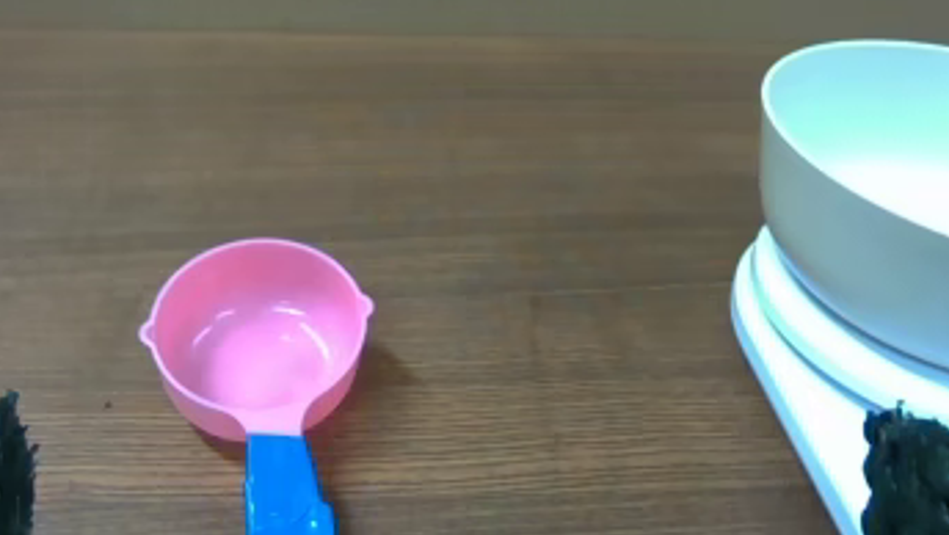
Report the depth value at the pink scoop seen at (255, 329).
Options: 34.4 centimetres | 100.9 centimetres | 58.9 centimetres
34.4 centimetres

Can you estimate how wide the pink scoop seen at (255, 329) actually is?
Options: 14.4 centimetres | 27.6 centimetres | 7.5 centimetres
7.5 centimetres

